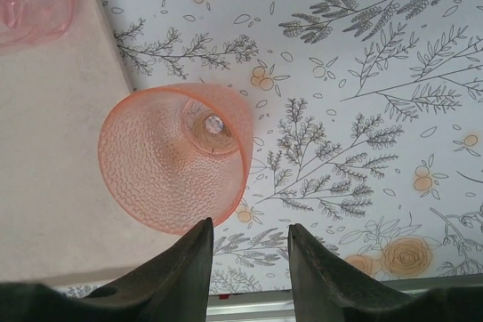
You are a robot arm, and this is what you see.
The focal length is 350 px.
How should I move, left or right, to get my gripper in line with the pink tumbler at (17, 8)? Answer in JSON.
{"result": "left"}
Please tell me the depth of the pink tumbler at (17, 8) as seen from the camera. (Unit: centimeters) Answer in JSON.
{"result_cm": 19.2}
